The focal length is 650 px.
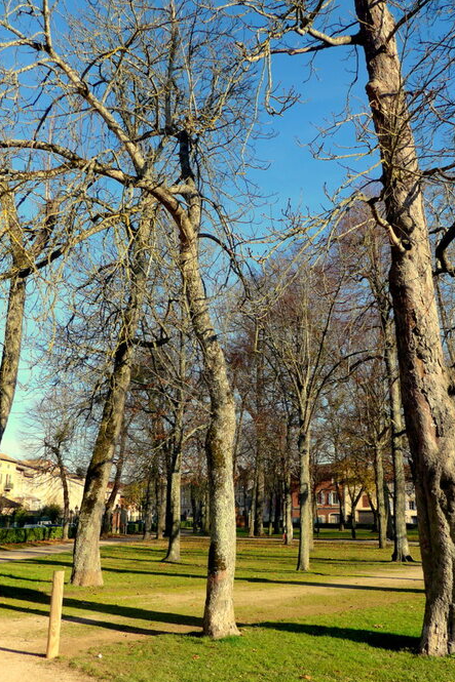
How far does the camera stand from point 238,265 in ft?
33.6

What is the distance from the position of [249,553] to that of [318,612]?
52.3 ft

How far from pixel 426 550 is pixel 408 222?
411 centimetres

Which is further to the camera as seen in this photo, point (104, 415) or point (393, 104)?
point (104, 415)

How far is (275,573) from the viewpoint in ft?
59.9

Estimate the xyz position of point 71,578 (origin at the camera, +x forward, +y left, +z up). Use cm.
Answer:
(1470, 356, -543)

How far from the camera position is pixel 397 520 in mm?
22398

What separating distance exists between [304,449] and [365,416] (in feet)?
37.9

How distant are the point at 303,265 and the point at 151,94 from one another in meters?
3.64

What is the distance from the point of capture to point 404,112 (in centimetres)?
770

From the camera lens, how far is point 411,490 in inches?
2293

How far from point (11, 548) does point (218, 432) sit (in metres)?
25.8

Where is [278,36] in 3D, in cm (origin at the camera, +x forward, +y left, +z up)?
(823, -65, 385)

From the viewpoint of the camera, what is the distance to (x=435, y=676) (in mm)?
6581

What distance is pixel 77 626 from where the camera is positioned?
9920mm

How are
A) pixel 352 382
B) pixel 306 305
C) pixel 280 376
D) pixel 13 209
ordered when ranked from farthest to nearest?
1. pixel 352 382
2. pixel 280 376
3. pixel 306 305
4. pixel 13 209

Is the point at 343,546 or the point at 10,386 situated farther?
the point at 343,546

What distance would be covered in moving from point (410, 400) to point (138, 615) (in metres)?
6.12

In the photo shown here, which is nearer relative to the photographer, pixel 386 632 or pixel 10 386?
pixel 386 632

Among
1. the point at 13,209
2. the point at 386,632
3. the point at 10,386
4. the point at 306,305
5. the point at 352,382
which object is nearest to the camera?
the point at 13,209

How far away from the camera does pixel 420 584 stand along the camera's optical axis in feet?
52.5

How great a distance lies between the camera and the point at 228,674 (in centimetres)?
679

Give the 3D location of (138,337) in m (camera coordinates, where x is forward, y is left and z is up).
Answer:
(14.61, 2.01, 0.07)
